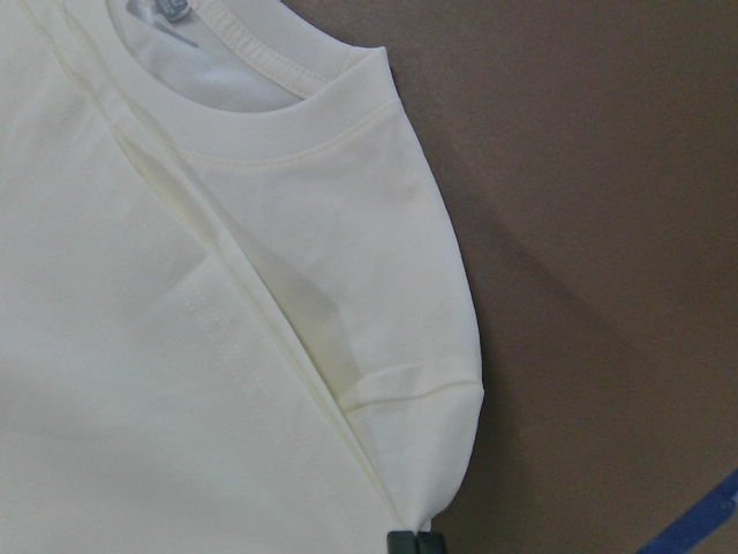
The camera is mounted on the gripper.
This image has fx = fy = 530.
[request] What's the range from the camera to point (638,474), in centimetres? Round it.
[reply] around 19 cm
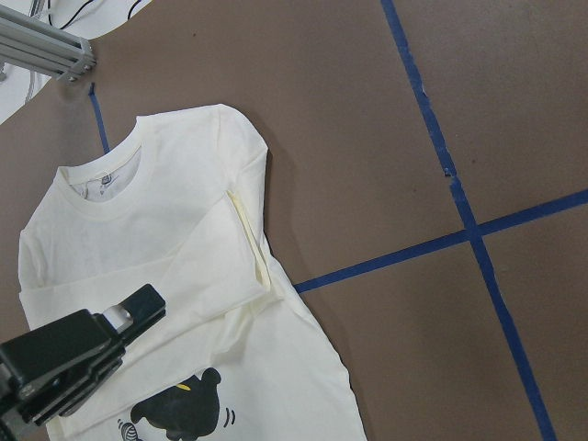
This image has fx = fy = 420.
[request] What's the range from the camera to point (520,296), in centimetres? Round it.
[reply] around 35 cm
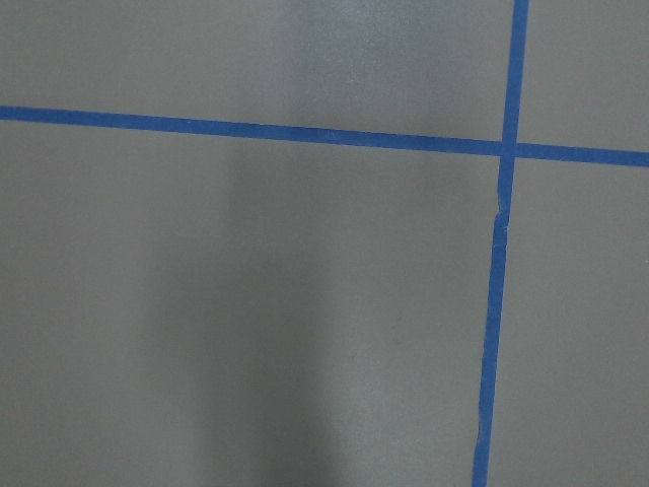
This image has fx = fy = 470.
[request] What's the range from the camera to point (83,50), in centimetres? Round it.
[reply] around 33 cm
